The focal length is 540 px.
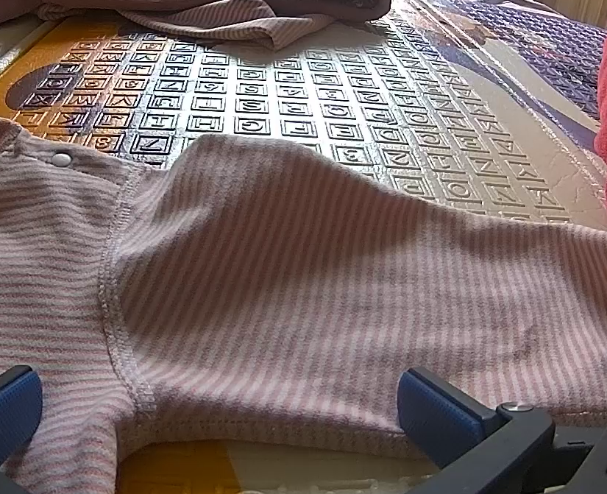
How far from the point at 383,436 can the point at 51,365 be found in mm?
100

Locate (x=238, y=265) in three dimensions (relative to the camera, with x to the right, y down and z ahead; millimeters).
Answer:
(-22, 6, 185)

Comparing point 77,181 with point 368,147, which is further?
point 368,147

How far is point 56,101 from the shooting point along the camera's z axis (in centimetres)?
29.2

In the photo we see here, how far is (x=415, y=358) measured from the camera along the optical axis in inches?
6.74

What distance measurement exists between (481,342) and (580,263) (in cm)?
6.8

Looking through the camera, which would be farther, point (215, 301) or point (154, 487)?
point (215, 301)

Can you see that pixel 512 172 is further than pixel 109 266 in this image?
Yes

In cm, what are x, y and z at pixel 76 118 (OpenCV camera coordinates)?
(-12.3, -7.1, 27.8)

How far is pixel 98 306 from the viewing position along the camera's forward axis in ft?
0.552

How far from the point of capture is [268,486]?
0.135m

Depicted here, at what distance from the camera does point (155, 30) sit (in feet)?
1.358

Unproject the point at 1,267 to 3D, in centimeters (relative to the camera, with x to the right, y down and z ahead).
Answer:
(-10.5, 0.7, 17.3)

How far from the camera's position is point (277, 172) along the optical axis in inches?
8.01

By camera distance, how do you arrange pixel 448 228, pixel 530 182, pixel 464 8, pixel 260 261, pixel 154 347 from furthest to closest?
pixel 464 8
pixel 530 182
pixel 448 228
pixel 260 261
pixel 154 347

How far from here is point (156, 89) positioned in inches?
12.50

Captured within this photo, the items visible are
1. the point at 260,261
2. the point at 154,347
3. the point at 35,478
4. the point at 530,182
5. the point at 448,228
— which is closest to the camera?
the point at 35,478

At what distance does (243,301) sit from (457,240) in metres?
0.094

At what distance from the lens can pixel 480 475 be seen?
0.232 ft

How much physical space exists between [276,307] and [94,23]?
359 mm

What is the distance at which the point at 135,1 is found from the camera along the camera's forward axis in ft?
1.366

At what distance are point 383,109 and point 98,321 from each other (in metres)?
0.225

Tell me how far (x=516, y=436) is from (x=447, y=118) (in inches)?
10.99
